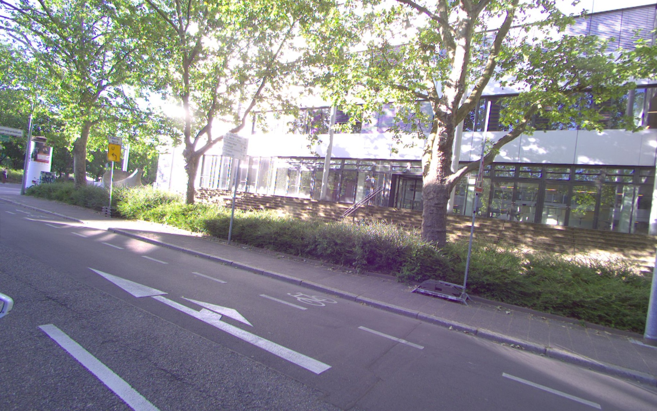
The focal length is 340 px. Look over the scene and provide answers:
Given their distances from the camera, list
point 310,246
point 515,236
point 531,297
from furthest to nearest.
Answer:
1. point 515,236
2. point 310,246
3. point 531,297

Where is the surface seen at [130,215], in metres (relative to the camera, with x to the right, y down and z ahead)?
(-8.58, 0.05, 14.51)

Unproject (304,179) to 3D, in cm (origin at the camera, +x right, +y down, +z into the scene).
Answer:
(-234, -305, 3054)

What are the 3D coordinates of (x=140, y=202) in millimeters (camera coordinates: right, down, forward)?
(-8290, -519, 14748)

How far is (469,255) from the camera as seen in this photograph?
26.8ft

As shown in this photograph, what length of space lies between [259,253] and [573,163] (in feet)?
54.1

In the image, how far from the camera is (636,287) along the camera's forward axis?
6947 mm

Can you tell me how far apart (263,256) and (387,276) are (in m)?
3.74

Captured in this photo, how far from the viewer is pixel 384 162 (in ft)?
76.4

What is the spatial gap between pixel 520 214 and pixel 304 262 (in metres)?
14.4

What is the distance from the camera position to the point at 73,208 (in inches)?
692

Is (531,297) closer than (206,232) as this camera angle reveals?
Yes

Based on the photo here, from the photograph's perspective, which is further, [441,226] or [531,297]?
[441,226]

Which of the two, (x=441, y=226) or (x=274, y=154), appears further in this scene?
(x=274, y=154)

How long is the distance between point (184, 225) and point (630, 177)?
20.9m

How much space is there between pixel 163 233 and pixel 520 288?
1138cm

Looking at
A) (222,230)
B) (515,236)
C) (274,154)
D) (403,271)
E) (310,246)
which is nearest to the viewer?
(403,271)

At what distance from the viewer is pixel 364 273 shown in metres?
8.80

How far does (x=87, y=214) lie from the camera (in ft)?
51.6

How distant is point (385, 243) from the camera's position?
28.7 ft

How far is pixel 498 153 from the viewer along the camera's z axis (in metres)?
8.60

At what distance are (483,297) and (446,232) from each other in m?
1.81

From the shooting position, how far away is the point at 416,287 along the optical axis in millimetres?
8002
